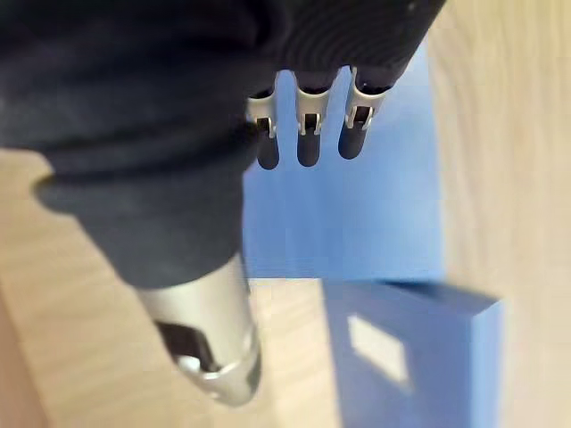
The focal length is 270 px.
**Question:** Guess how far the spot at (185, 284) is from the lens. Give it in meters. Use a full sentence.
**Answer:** Seen from the camera, the spot at (185, 284) lies at a depth of 0.063 m.

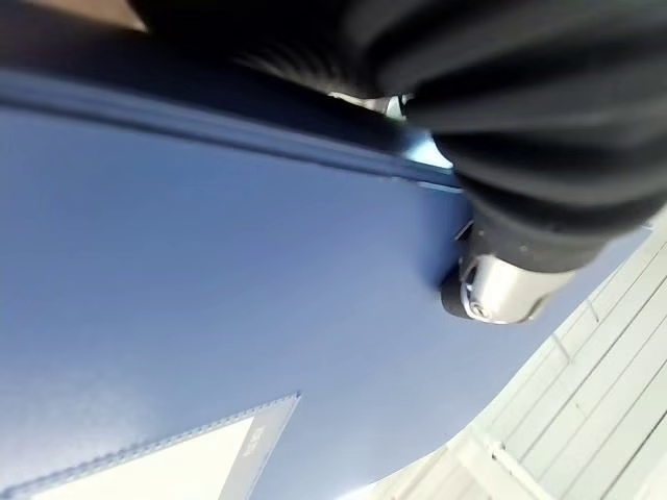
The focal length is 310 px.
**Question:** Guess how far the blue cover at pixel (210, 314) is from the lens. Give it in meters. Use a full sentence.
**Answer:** Seen from the camera, the blue cover at pixel (210, 314) lies at a depth of 0.065 m.

